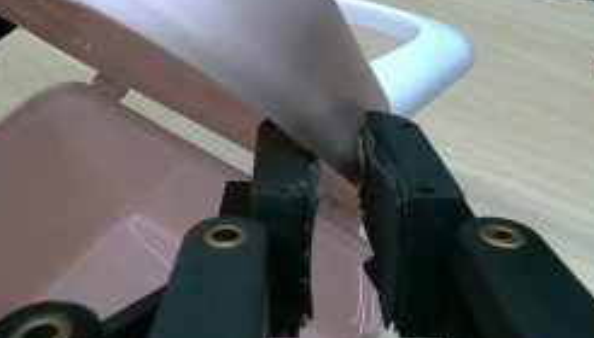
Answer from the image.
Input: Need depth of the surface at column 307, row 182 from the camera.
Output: The surface at column 307, row 182 sits about 8.3 centimeters away.
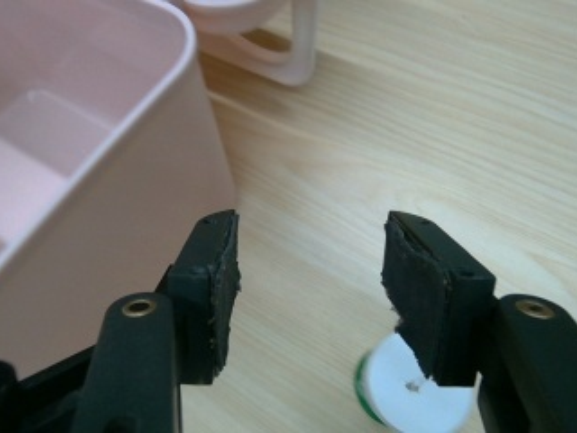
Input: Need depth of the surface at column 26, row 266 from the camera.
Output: The surface at column 26, row 266 sits about 11.3 centimeters away.
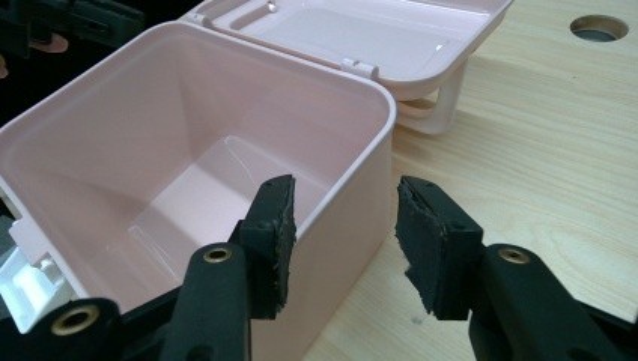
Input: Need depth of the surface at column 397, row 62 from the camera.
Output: The surface at column 397, row 62 sits about 22.7 centimeters away.
